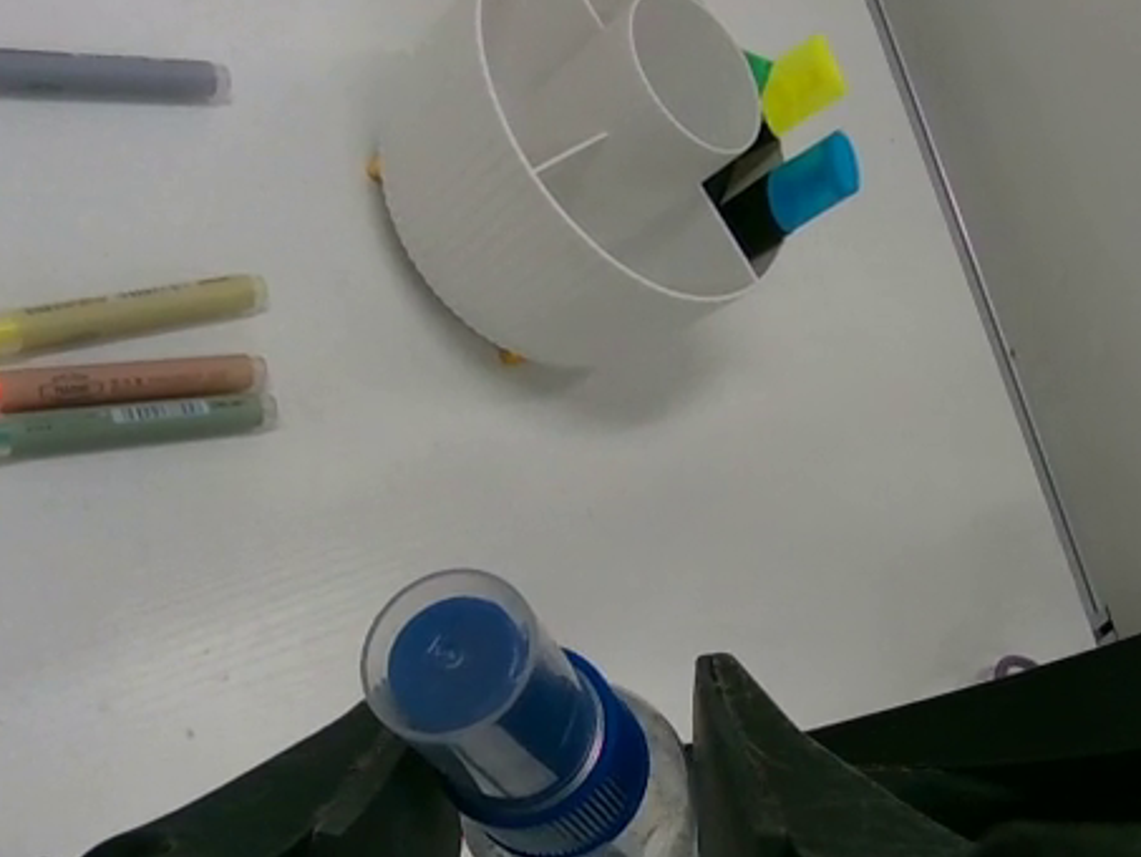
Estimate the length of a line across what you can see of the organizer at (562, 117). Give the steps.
True span: about 13.0 cm
Edges: (381, 151), (741, 151)
Apparent span = 741 - 381 = 360 px
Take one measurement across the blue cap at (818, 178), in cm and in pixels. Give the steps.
True span: about 3.5 cm
Edges: (772, 208), (855, 155)
Apparent span = sqrt((855 - 772)^2 + (208 - 155)^2) = 98 px
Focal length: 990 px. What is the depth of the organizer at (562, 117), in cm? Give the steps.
Depth = focal length * true span / apparent span = 990 * 13.0 / 360 = 35.8 cm
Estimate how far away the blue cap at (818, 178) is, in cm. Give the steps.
Depth = focal length * true span / apparent span = 990 * 3.5 / 98 = 35.4 cm
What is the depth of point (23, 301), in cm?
29.2
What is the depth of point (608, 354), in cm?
38.7
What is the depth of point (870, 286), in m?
0.601
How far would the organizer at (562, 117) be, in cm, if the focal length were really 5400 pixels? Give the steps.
Depth = focal length * true span / apparent span = 5400 * 13.0 / 360 = 195.0 cm
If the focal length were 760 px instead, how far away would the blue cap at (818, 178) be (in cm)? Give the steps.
Depth = focal length * true span / apparent span = 760 * 3.5 / 98 = 27.1 cm
